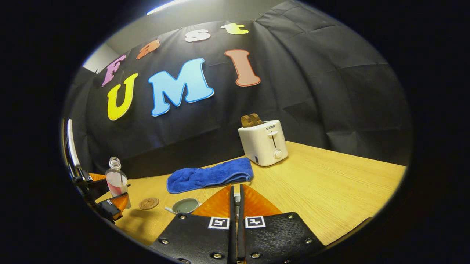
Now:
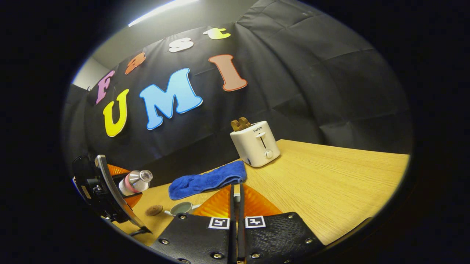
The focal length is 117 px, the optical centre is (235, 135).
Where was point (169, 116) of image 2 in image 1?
[177, 104]
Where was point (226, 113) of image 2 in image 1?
[235, 108]
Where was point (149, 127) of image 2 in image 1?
[154, 114]
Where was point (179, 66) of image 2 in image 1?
[193, 55]
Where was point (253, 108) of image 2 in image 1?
[263, 107]
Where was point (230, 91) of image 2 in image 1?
[242, 86]
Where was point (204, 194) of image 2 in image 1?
[207, 190]
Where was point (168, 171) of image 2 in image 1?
[167, 161]
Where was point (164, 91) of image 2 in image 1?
[175, 78]
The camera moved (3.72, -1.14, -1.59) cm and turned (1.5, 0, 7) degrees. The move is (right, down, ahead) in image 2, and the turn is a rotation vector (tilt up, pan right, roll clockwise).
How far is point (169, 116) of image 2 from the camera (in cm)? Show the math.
Match in image 1: (177, 104)
Lens distortion: too large to triangulate
Depth ≈ 58.1 cm
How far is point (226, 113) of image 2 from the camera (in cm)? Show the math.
Match in image 1: (235, 108)
Lens distortion: small
With the camera's turn undone = (235, 108) rotated by (-1.5, 0, -7) degrees = (232, 111)
Parallax in x = 232 − 226 = 6 px, too small to triangulate
Depth ≈ 66.0 cm
